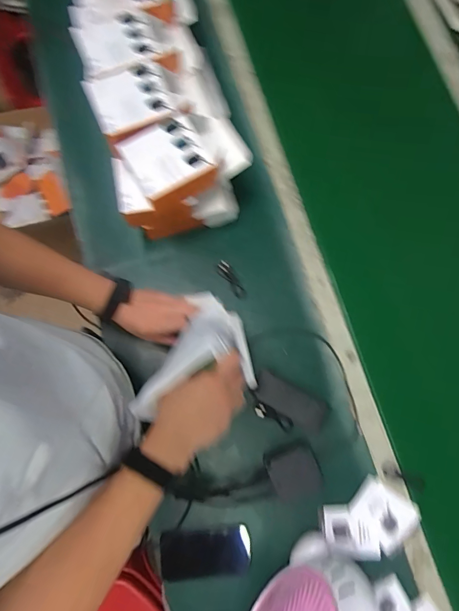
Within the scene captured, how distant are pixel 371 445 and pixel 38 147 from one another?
4.204 ft

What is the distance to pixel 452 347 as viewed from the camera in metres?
0.799

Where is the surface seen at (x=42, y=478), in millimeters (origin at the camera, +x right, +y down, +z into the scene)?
(-151, 140, 300)

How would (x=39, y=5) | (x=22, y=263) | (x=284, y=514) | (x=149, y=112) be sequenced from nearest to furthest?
(x=22, y=263) → (x=149, y=112) → (x=284, y=514) → (x=39, y=5)

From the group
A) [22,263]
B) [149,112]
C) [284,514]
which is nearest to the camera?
[22,263]

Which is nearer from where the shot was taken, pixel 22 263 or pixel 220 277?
pixel 22 263

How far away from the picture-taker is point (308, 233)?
28.64 inches

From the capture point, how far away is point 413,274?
34.54 inches

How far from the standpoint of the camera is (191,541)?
61.4cm

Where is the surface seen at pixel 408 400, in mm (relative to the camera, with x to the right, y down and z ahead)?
(399, 213, 833)

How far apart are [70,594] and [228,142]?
58.5cm

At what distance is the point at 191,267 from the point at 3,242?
323 mm

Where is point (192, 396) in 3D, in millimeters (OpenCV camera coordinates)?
(-42, 103, 420)

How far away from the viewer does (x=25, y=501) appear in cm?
27.9

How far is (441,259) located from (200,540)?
751 millimetres

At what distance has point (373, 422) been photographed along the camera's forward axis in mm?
655

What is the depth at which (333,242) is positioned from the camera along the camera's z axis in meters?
1.027

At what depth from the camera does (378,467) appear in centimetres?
64.0

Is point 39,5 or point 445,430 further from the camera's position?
point 39,5

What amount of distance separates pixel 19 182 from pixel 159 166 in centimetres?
81.3

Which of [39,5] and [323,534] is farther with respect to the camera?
[39,5]

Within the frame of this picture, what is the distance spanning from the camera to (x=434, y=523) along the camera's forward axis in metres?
0.733

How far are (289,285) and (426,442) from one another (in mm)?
457
